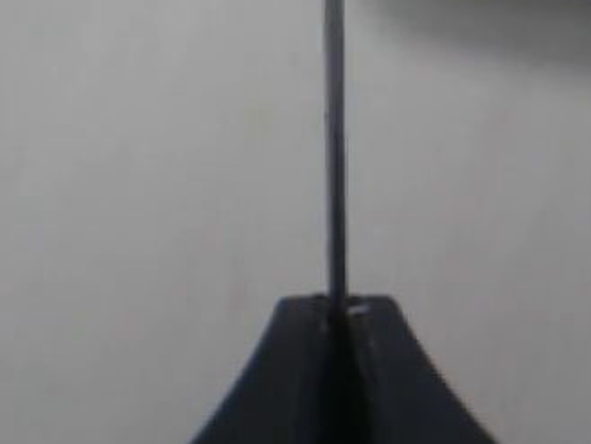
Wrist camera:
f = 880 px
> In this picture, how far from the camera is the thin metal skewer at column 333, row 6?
approximately 238 millimetres
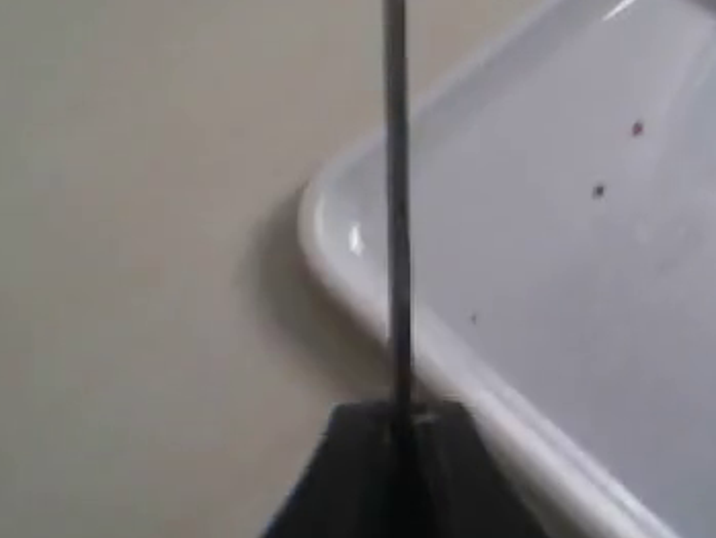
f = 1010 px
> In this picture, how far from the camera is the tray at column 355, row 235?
approximately 284 millimetres
